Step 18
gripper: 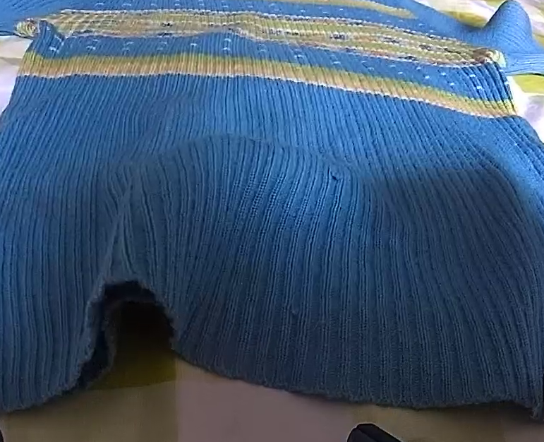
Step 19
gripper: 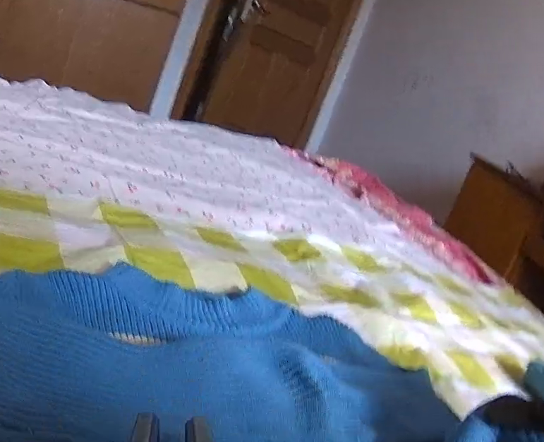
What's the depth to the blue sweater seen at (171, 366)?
About 0.285m.
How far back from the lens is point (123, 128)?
About 0.939m.
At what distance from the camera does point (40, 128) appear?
About 0.766m.
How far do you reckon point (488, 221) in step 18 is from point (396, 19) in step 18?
About 0.269m.
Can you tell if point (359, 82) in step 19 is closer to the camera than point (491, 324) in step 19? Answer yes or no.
No.
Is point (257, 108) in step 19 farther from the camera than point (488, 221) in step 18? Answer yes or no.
Yes.
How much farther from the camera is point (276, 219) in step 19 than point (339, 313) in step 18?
0.561m.
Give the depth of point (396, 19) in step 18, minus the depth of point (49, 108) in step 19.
-0.470m.
